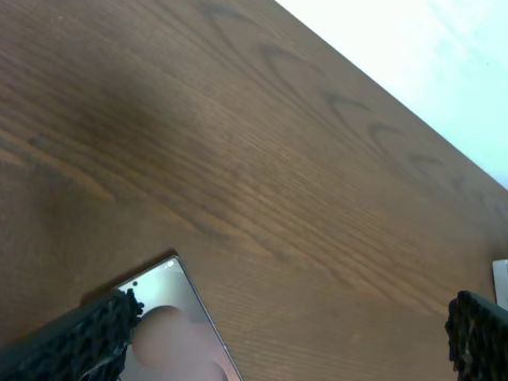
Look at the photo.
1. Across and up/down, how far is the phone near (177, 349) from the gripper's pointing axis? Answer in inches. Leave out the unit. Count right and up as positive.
[-3.5, -6.2]
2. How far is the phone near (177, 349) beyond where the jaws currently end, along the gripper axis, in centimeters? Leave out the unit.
11.4
